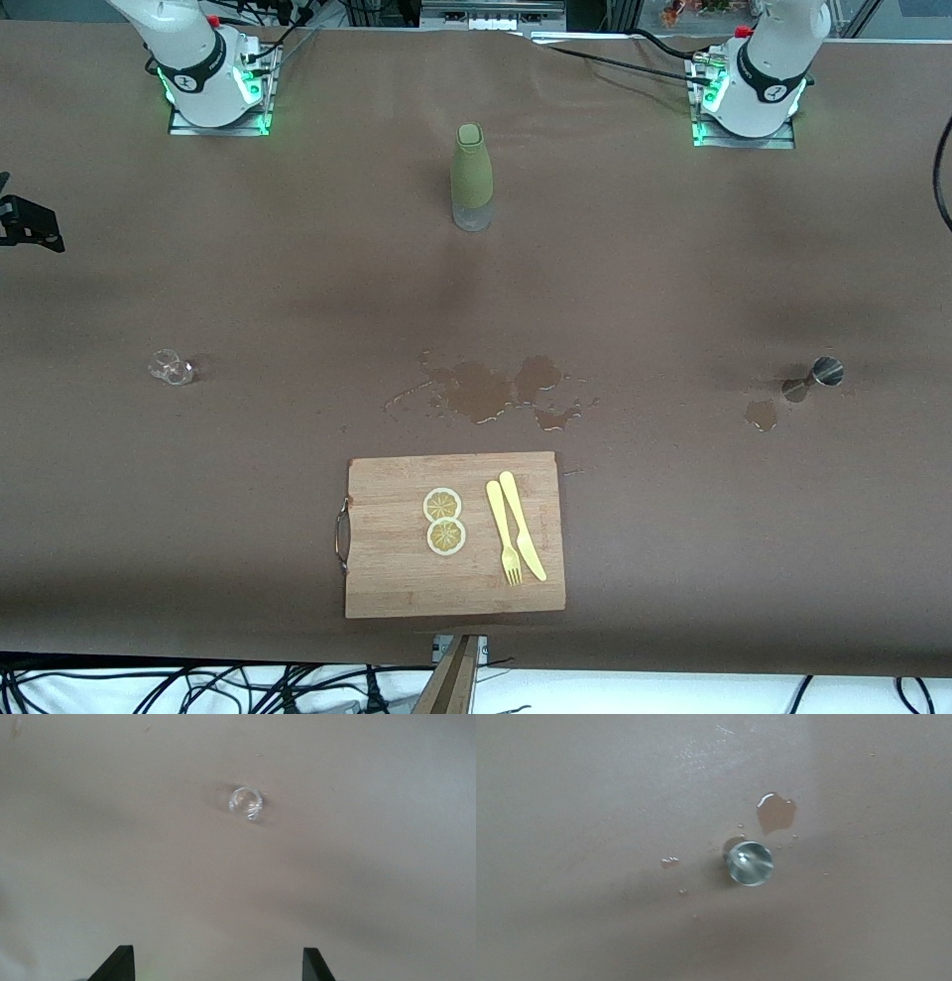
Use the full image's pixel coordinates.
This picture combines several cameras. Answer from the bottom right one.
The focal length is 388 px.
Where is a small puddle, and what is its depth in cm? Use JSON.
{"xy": [777, 813], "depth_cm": 52.7}
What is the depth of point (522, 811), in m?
0.496
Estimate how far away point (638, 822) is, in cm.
51.1
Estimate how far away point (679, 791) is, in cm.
51.2
